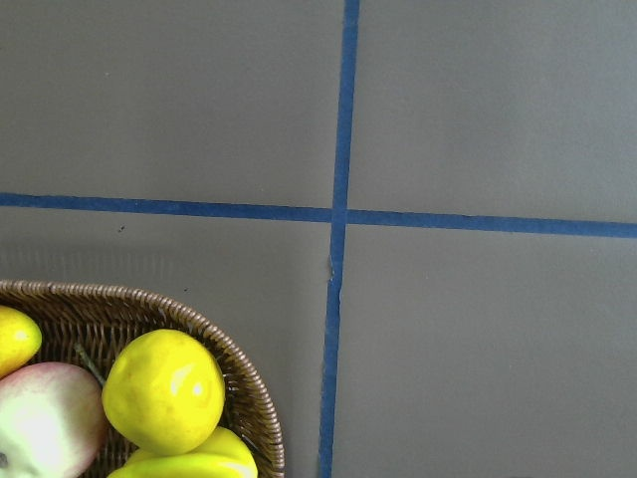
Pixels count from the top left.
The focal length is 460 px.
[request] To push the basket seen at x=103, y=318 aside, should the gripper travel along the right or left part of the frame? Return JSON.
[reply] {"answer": "left"}
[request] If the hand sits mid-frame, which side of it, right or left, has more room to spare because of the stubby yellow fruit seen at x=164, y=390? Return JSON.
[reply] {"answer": "right"}
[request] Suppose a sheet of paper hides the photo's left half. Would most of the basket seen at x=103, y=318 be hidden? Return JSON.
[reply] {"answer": "yes"}
